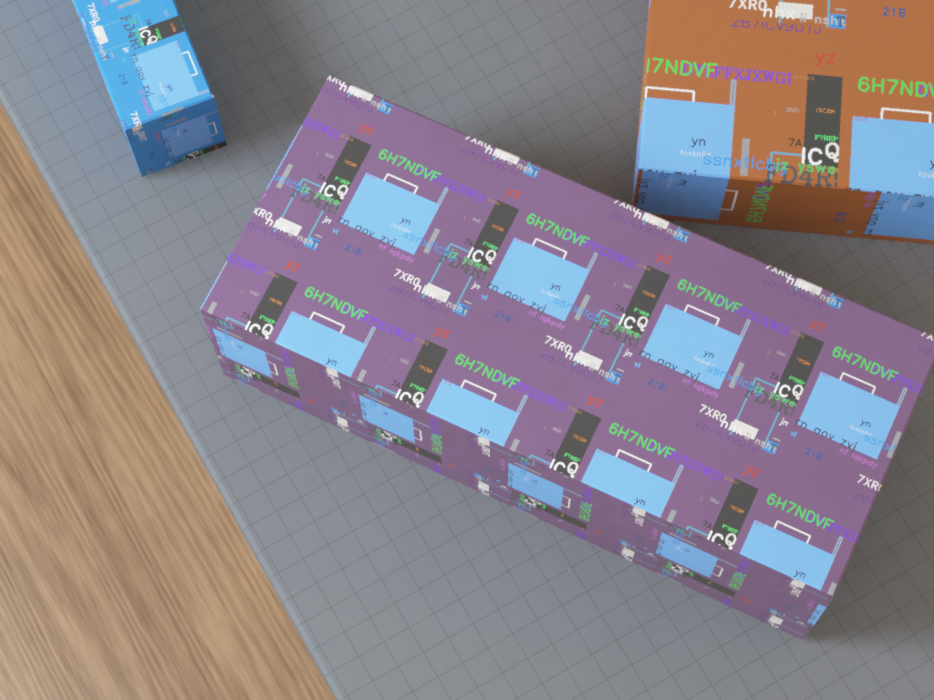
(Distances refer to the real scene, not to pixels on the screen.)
* **Euclidean distance pixel (641, 492) to pixel (130, 13):** 29.1 centimeters.
* **the box at pixel (569, 355) observed depth:** 78.5 centimeters.
* **pixel (366, 225) depth (from camera):** 80.2 centimeters.
* **distance from camera to pixel (609, 424):** 77.6 centimeters.
* **viewer distance to pixel (2, 171):** 166.2 centimeters.
* **distance pixel (2, 171) to the box at pixel (569, 355):** 97.3 centimeters.
